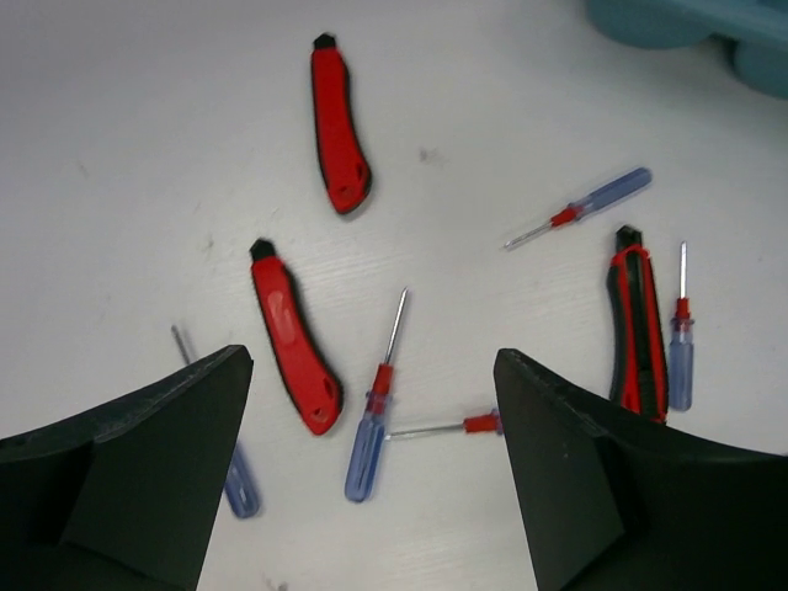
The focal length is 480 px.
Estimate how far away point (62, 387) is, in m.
0.38
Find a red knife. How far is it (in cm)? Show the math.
Position in the image: (294, 339)
Opposite edges: (251, 250), (330, 427)
Apparent span = √((330 − 251)² + (427 − 250)²) = 194 px
Real span ≈ 15.1 cm
Depth = focal length × real span ÷ apparent span = 480 × 15.1 ÷ 194 = 37.4 cm
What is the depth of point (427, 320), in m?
0.37
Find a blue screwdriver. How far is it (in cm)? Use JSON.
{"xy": [369, 434], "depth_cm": 35.4}
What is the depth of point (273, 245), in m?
0.39
